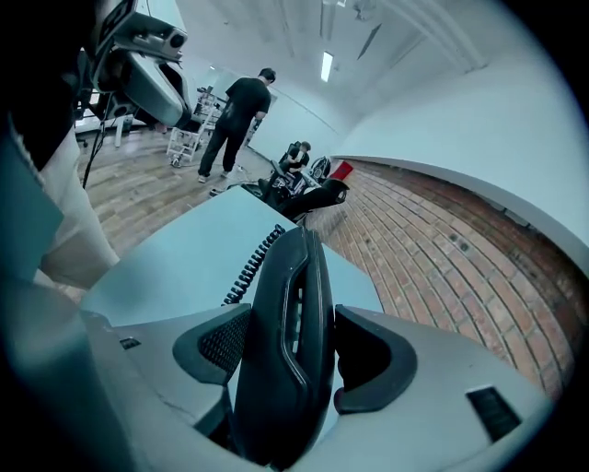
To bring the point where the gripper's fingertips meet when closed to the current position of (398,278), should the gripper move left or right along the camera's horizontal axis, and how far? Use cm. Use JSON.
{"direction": "right", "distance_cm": 48.1}

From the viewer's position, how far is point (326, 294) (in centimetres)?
10.2

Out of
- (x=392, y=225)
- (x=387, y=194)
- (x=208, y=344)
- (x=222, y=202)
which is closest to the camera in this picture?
(x=208, y=344)

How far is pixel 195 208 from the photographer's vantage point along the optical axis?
29.2cm

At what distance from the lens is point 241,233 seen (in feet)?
1.117

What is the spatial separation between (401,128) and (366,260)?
1295 millimetres

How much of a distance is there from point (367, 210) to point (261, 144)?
163.17 inches

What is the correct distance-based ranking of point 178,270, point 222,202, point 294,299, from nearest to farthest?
1. point 294,299
2. point 178,270
3. point 222,202

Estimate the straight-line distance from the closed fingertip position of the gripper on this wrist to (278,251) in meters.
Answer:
0.045

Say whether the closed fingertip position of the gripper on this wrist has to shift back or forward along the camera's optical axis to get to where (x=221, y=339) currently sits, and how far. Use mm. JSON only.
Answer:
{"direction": "back", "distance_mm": 41}

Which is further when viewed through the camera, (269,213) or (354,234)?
(354,234)

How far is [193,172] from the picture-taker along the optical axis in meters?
1.518

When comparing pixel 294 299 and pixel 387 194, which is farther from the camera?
pixel 387 194

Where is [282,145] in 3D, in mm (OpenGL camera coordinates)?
(-390, 2732, -3732)

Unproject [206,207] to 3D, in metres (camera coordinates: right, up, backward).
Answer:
(-0.227, 0.073, -0.318)

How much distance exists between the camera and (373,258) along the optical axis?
0.743 meters

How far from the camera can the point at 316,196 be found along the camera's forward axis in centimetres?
112.7

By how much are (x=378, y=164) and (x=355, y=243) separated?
0.991 m

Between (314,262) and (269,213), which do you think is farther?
(269,213)

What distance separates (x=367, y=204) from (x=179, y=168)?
221.9 centimetres

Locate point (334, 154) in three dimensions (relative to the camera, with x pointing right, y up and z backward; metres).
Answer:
(0.993, 2.060, -3.140)

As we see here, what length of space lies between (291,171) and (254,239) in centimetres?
279.9

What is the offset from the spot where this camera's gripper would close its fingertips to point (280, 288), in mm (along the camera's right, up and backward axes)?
(-5, 12, 2)

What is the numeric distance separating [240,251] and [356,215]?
110.3cm

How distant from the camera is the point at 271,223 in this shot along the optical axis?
1.485ft

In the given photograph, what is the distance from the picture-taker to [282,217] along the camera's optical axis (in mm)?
538

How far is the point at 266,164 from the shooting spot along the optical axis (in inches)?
145.83
